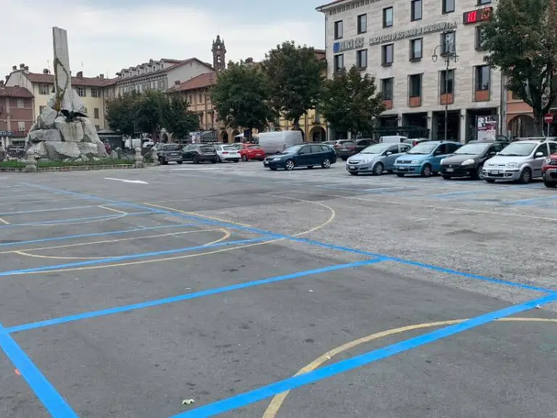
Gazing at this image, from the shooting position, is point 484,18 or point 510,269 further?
point 484,18

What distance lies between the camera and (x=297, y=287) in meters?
6.89

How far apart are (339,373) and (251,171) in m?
28.6

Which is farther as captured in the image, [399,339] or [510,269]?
[510,269]

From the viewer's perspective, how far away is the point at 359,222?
1196 cm

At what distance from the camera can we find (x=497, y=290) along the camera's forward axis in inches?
259

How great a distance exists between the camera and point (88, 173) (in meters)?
33.6

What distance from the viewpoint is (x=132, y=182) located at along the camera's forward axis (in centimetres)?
2442

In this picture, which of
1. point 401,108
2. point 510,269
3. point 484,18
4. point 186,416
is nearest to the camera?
point 186,416

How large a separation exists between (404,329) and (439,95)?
48499 mm

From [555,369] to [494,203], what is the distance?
36.8ft

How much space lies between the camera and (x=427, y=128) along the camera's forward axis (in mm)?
50984

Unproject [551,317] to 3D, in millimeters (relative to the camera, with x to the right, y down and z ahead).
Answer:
(2636, 1049, 5547)

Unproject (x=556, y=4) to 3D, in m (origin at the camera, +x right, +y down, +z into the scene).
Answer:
(15.78, -11.58, 32.58)

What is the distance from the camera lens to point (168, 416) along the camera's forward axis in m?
3.76

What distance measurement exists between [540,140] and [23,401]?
21.7 meters

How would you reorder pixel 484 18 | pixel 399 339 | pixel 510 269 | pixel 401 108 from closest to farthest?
pixel 399 339 → pixel 510 269 → pixel 484 18 → pixel 401 108

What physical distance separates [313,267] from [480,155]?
1737 centimetres

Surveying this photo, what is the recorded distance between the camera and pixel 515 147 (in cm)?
2181

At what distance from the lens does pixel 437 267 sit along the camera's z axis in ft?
25.7

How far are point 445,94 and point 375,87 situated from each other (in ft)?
20.1

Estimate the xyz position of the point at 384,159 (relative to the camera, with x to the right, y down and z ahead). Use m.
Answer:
(5.00, -2.34, 27.37)

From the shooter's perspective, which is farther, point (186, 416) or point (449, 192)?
point (449, 192)
